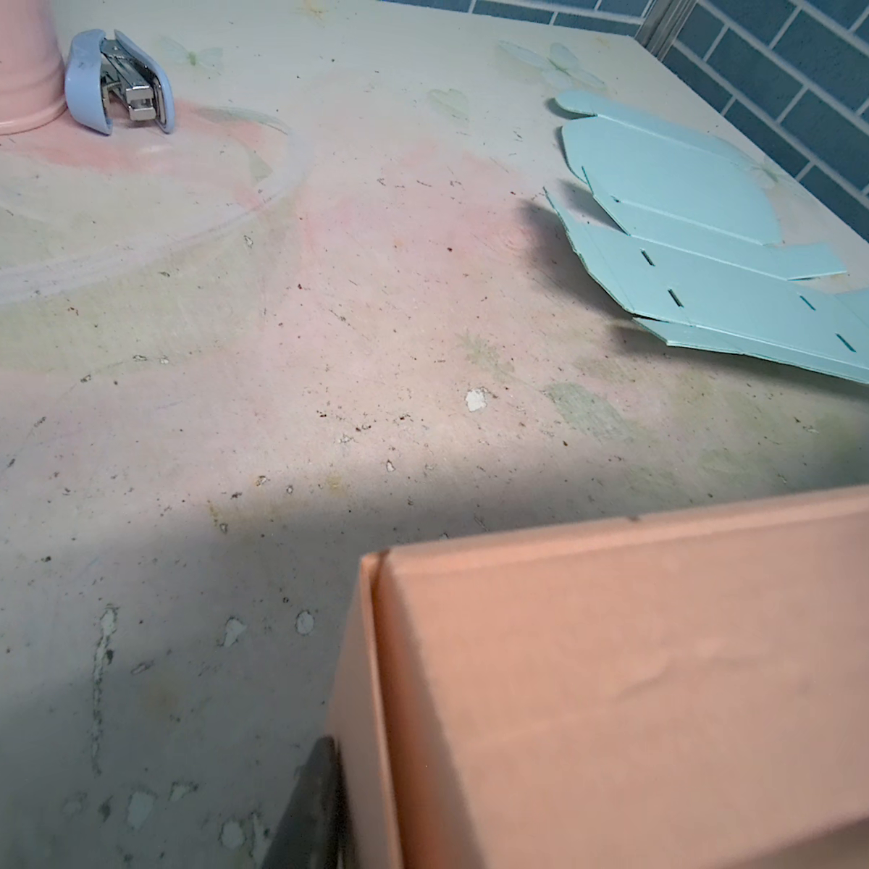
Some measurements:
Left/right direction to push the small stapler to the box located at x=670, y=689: right.
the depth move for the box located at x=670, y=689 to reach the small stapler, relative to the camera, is farther
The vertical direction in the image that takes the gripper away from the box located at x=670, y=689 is down.
